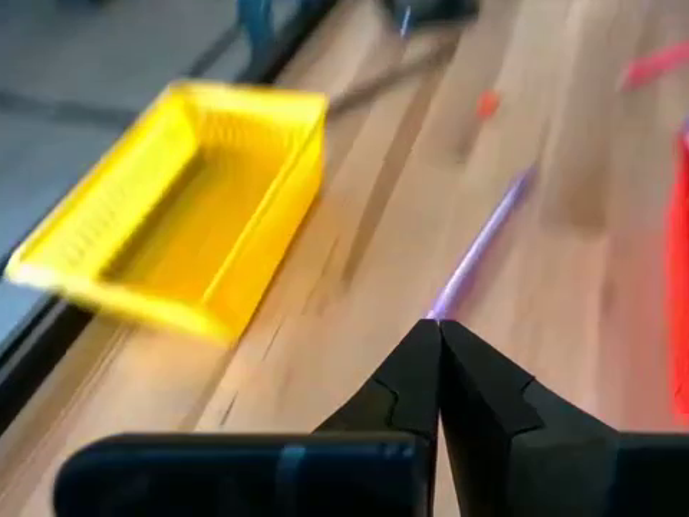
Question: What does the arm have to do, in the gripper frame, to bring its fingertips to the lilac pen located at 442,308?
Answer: Right 1.1cm, then down 5.3cm, then forward 12.9cm

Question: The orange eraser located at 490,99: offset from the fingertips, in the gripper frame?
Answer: Right 5.7cm, then up 5.1cm, then forward 28.2cm

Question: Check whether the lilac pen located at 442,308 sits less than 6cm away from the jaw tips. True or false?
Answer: False

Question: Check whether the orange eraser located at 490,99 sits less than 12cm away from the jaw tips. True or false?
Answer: False

